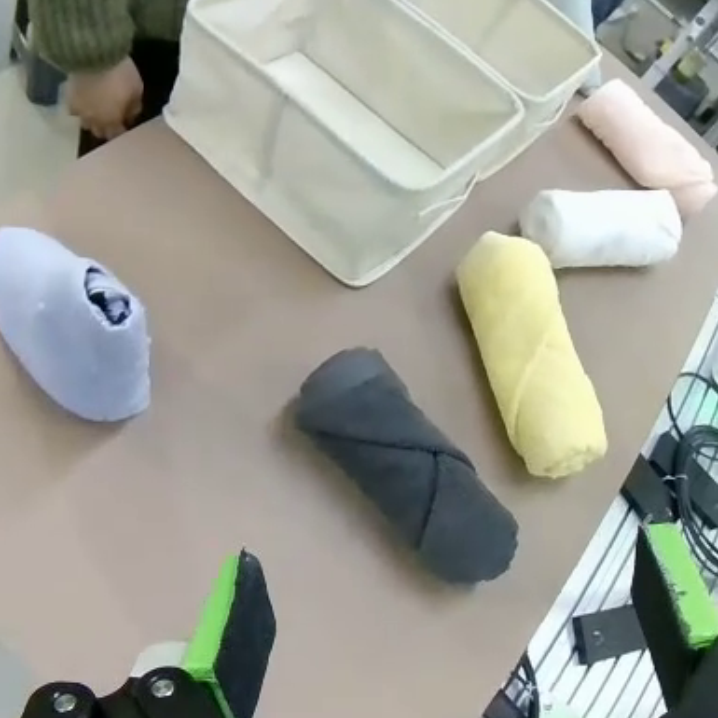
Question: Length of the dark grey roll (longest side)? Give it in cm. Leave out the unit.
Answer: 20.9

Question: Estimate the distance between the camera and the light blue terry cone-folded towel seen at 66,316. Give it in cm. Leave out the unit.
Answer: 34.7

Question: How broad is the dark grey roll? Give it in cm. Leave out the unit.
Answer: 7.0

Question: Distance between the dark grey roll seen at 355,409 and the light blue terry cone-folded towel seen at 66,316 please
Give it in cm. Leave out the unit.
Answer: 22.3

